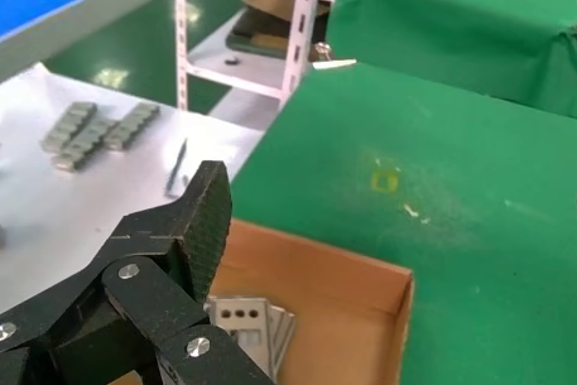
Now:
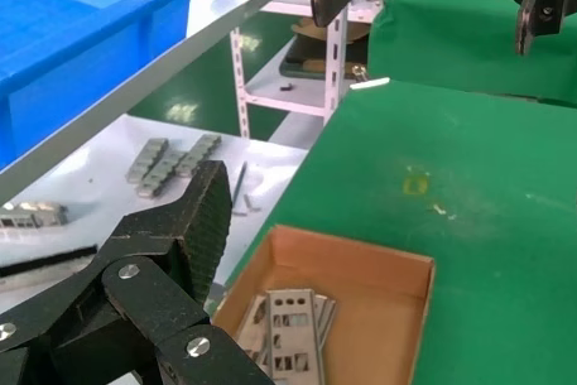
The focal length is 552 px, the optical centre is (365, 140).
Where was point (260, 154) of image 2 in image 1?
[203, 131]
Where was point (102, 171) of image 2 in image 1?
[13, 134]
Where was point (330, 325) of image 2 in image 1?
[287, 344]
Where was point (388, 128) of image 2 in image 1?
[354, 114]
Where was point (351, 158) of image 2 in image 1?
[313, 144]
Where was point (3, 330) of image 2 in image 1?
on the gripper
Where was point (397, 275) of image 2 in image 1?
[367, 287]
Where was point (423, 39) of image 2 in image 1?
[387, 24]
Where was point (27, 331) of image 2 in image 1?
on the gripper
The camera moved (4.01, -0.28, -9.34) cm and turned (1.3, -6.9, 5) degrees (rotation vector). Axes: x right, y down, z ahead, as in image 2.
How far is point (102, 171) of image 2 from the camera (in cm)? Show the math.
Same point in image 1: (13, 134)
Lens distortion: small
With the camera's turn undone = (13, 134) rotated by (-1.3, 6.9, -5) degrees = (101, 172)
Disparity in x = 101 - 102 = -1 px, too small to triangulate
Estimated depth: about 93.5 cm
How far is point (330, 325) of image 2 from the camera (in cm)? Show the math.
Same point in image 1: (287, 344)
Lens distortion: small
With the camera's turn undone = (287, 344) rotated by (-1.3, 6.9, -5) degrees = (372, 360)
Disparity in x = 372 - 330 = 42 px
Pixels from centre = 372 - 365 = 7 px
Depth = (focal length * move right - pixels from centre * move ahead) / disparity = (552 * 4.01 - 7 * (-9.34)) / 42 = (2213.52 - (-65.38)) / 42 = 2278.9 / 42 = 54.3 cm
